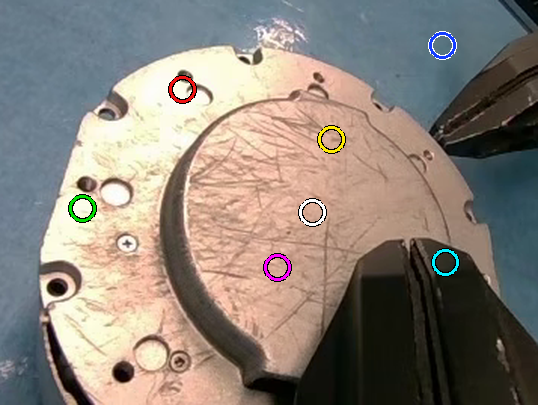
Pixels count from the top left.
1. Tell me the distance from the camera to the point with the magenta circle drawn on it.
9.4 cm
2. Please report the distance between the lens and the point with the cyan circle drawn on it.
8.9 cm
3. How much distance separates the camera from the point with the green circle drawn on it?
9.4 cm
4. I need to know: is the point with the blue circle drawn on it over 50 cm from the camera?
No
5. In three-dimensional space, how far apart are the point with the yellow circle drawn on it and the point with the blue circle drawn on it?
15.0 cm
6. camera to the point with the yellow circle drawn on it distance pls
11.4 cm
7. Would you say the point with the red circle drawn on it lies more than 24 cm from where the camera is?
No
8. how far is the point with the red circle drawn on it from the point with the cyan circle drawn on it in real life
5.7 cm
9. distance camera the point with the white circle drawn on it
10.3 cm
